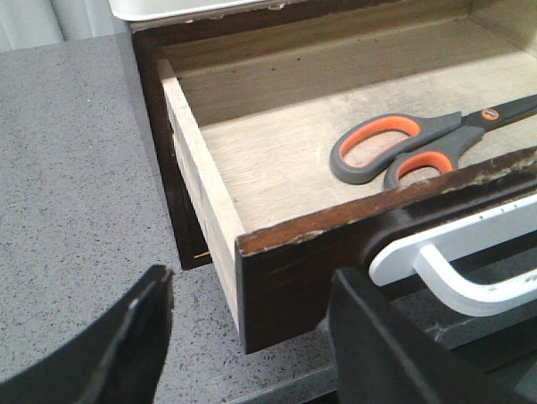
Out of the white handle seen at 470,298 and the drawer seen at 260,100, which is farther from where the gripper's fingertips are? The drawer.
Is the white handle seen at 470,298 at a smaller or larger distance from the camera than the scissors seen at 436,142? Say closer or farther. Closer.
Compared to the drawer seen at 260,100, is the scissors seen at 436,142 more to the left or to the right in this photo? Right.
